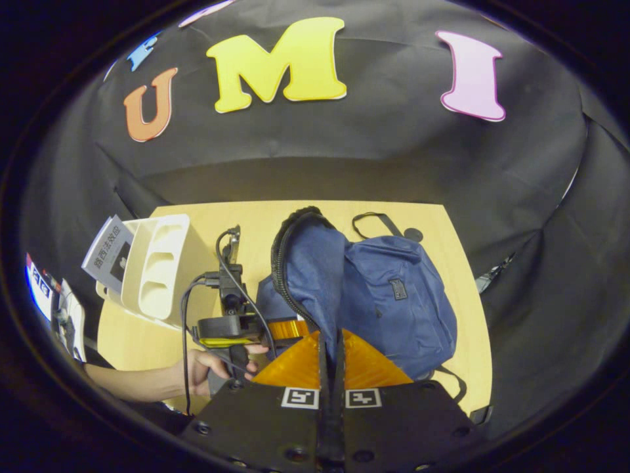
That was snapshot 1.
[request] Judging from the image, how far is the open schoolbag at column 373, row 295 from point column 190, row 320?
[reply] Roughly 35.4 centimetres
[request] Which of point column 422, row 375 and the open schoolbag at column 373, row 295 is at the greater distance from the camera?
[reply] The open schoolbag at column 373, row 295
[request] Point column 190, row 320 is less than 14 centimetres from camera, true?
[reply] No
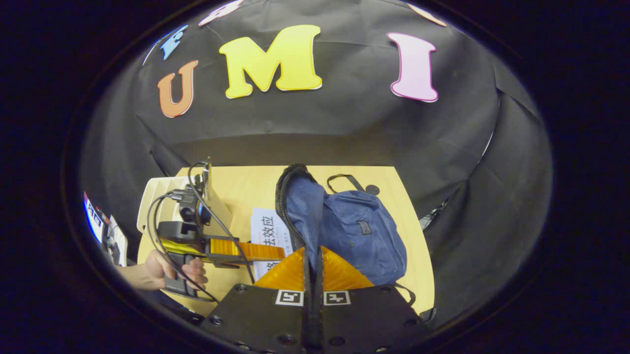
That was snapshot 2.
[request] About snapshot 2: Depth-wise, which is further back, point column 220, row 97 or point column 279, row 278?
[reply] Point column 220, row 97
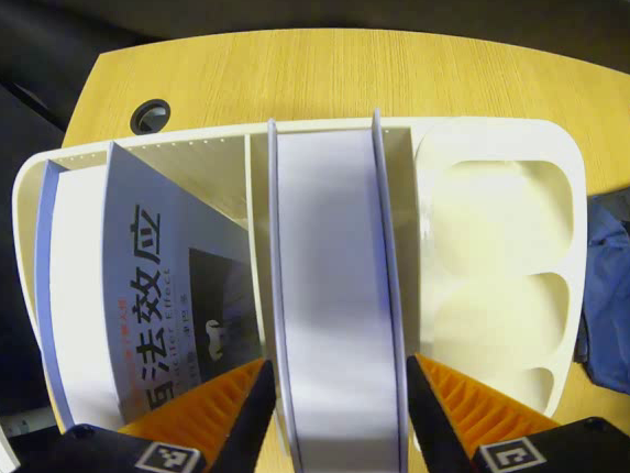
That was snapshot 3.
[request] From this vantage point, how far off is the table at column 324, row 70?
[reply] Roughly 38.1 centimetres
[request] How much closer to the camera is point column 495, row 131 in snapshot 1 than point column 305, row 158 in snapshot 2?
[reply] 30.4 centimetres
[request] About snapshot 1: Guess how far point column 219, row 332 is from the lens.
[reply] Roughly 17.2 centimetres
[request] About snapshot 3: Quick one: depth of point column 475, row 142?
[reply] Roughly 15.0 centimetres
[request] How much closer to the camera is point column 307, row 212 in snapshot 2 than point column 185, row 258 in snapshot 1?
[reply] 16.7 centimetres
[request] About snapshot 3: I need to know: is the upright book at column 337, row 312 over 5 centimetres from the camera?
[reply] Yes
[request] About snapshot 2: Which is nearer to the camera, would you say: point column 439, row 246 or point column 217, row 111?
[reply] Point column 217, row 111
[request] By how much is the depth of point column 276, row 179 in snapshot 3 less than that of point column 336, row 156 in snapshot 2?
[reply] 45.9 centimetres
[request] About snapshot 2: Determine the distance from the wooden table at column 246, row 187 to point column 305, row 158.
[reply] Roughly 25.7 centimetres
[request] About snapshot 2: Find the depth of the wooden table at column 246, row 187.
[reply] Roughly 55.0 centimetres
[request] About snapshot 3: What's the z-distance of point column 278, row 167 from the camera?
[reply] Roughly 12.7 centimetres
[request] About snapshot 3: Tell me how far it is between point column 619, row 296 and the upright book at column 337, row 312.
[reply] Roughly 36.9 centimetres
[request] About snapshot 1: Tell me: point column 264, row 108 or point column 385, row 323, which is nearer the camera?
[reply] Point column 385, row 323
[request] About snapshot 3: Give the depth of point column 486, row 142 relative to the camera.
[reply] Roughly 14.9 centimetres
